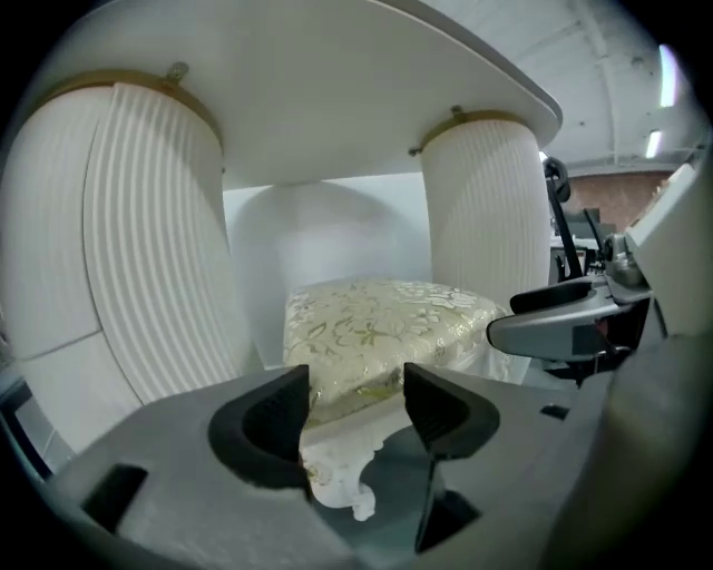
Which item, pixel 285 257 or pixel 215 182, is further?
pixel 285 257

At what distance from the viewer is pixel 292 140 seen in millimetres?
260

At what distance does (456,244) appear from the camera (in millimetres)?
297

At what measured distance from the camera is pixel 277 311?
0.54m

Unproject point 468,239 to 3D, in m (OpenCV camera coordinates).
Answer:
(0.208, -0.079, 0.273)

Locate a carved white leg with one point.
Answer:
(333,478)

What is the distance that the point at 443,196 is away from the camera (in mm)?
291

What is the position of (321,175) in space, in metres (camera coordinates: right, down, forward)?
(-0.105, -0.325, 0.452)

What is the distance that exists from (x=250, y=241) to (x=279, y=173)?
0.23 metres

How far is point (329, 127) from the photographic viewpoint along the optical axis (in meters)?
0.24

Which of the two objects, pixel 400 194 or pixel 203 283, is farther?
pixel 400 194

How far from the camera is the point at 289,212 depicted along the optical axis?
0.50 m

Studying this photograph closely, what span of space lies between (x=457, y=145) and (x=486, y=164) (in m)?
0.07

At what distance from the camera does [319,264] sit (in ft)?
1.81

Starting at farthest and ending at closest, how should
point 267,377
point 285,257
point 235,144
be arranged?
point 285,257 → point 235,144 → point 267,377

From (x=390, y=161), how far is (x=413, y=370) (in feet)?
1.68

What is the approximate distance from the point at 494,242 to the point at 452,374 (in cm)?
27.9

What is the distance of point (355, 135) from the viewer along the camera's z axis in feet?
0.90
